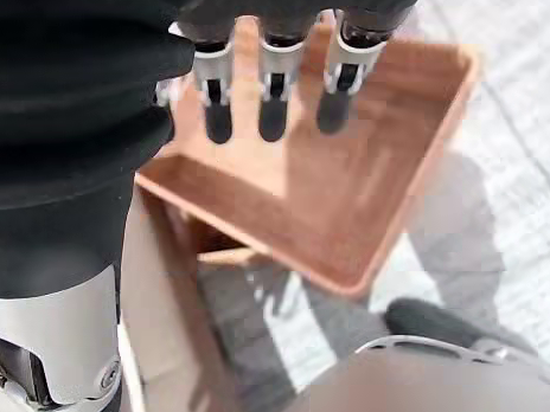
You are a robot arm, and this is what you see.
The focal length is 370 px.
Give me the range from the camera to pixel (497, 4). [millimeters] roughly 697 millimetres
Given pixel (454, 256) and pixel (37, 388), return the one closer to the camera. pixel (37, 388)
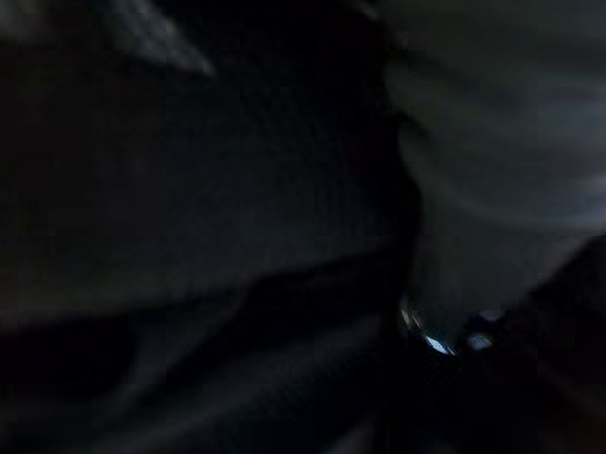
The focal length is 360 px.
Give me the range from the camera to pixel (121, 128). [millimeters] roughly 56 millimetres
